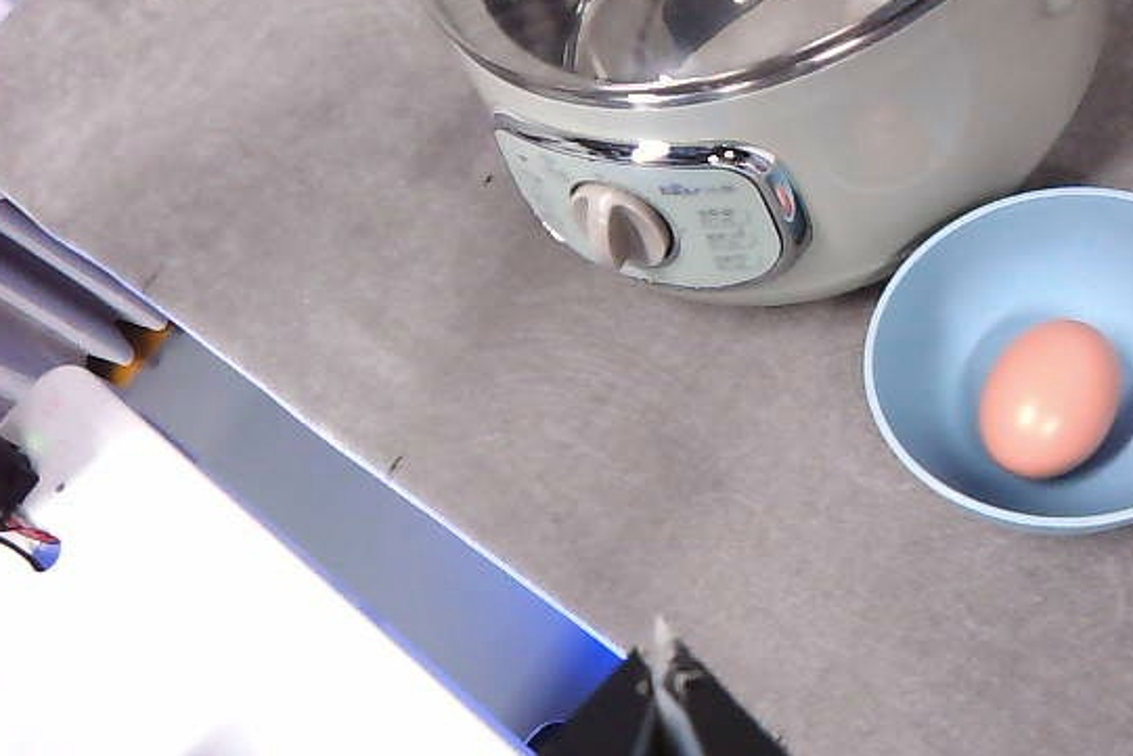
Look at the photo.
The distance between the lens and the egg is 31.5 centimeters.
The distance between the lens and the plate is 33.3 centimeters.
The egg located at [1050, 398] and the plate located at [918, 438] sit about 4.4 centimeters from each other.
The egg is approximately 4.3 centimeters in width.
